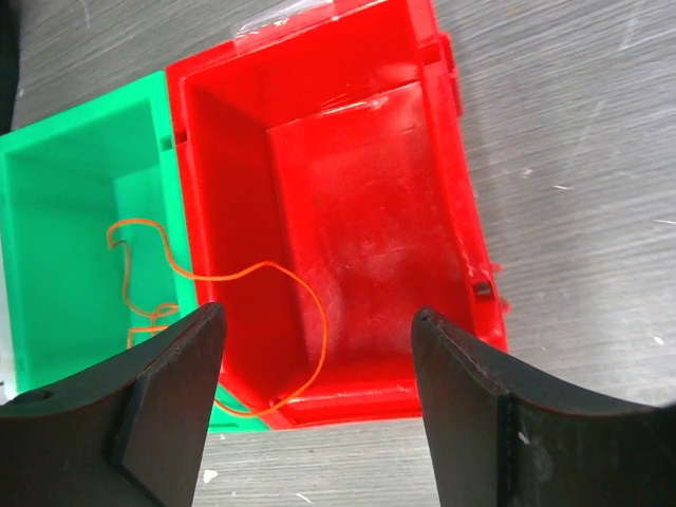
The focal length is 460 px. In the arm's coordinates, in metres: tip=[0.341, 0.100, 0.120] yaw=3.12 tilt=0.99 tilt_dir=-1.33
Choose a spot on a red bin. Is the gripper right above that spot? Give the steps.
Red bin: pixel (315, 106)
Spot straight below the gripper: (390, 305)
Offset right in the image ≈ -0.037 m
Offset up in the image ≈ 0.110 m
Image right, in the arm's axes = (cos(yaw), sin(yaw)) = (cos(3.12), sin(3.12)) = (-1.000, 0.022)
Image up, in the arm's axes = (-sin(yaw), cos(yaw)) = (-0.022, -1.000)
Move = offset right · image right + offset up · image up = -0.037 · (-1.000, 0.022) + 0.110 · (-0.022, -1.000) = (0.035, -0.111) m
Goal = tip + move = (0.341, 0.100) + (0.035, -0.111) = (0.376, -0.011) m
Distance to move = √(0.035² + (-0.111)²) = 0.116 m
Lined up (within 0.02 m)? 0.116 ≥ 0.02, so no
